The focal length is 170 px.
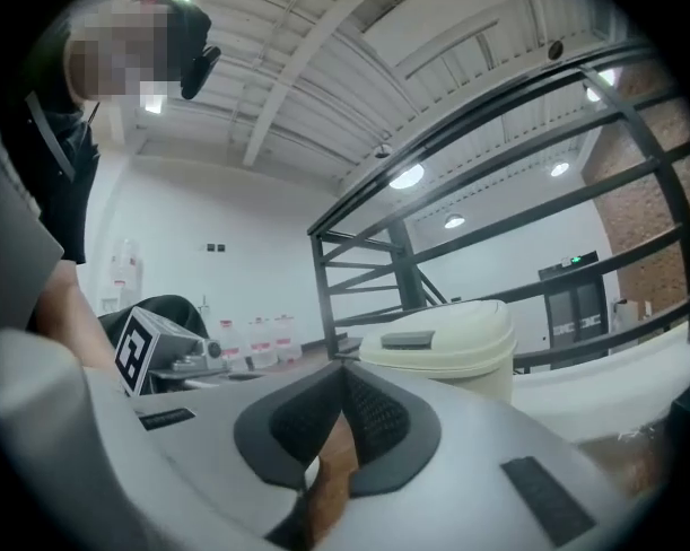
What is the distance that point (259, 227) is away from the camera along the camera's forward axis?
244.7 cm

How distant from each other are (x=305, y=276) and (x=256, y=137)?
91.29 inches

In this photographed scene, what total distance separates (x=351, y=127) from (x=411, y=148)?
9.193 ft

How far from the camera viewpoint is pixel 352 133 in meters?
2.592

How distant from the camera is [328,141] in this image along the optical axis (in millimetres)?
2678

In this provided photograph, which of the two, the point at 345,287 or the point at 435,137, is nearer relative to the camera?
the point at 435,137

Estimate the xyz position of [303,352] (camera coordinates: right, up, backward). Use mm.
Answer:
(-607, -1128, -2332)

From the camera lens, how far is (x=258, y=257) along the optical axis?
91.63 inches

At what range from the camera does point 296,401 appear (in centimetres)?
6.9

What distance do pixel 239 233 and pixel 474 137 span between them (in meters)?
5.136

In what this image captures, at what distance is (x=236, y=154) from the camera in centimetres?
234.6

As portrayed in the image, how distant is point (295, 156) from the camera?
2.826m

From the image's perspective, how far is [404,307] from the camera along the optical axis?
161.2 cm

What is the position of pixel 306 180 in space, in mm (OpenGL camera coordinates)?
(-805, 2002, -3262)

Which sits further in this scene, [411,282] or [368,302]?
[368,302]

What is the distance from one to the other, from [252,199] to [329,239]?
2.137m

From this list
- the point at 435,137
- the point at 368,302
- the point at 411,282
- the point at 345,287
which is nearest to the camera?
the point at 435,137

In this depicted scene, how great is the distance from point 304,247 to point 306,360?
5.866 feet

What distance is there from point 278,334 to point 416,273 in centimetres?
186.9

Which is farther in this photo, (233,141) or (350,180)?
(350,180)

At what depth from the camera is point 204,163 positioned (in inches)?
79.47

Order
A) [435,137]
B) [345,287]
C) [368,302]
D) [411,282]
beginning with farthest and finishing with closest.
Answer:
[368,302] → [411,282] → [345,287] → [435,137]

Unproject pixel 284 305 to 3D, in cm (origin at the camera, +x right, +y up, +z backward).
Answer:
(-88.2, -43.5, -237.6)
